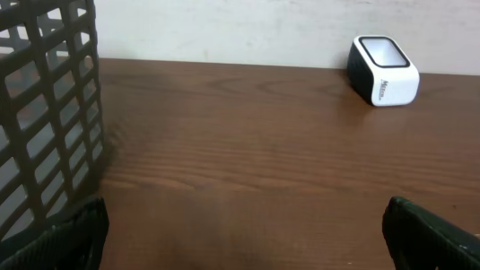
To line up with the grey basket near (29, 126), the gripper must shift left.
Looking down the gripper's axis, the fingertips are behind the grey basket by 3.3 inches.
